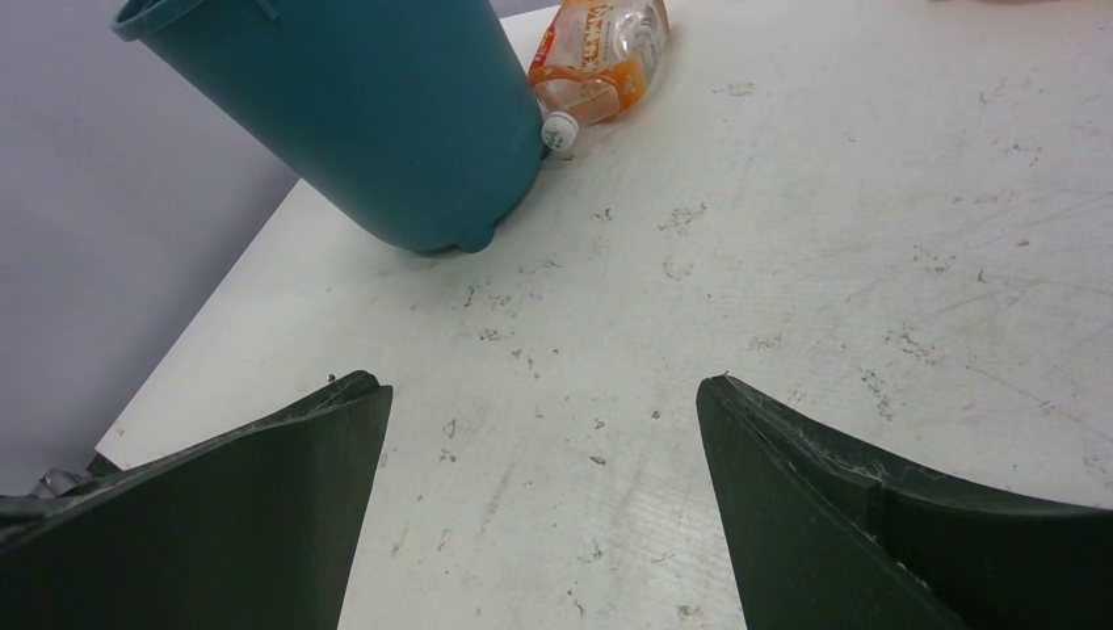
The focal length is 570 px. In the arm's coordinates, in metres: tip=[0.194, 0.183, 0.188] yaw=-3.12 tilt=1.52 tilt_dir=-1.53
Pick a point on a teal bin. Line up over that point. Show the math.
Teal bin: pixel (377, 85)
Where the gripper would land: (715, 553)
Error right in the picture ≈ -0.136 m
Error up in the picture ≈ 0.275 m
Picture right, in the arm's axes = (cos(yaw), sin(yaw)) = (cos(-3.12), sin(-3.12)) = (-1.000, -0.022)
Picture up, in the arm's axes = (-sin(yaw), cos(yaw)) = (0.022, -1.000)
Move = error right × picture right + error up × picture up = -0.136 × (-1.000, -0.022) + 0.275 × (0.022, -1.000) = (0.142, -0.272) m
New position = tip + move = (0.194, 0.183) + (0.142, -0.272) = (0.336, -0.089) m
Distance to move = √(0.142² + (-0.272)²) = 0.307 m
Lined up before the move (within 0.02 m)? 0.307 ≥ 0.02, so no
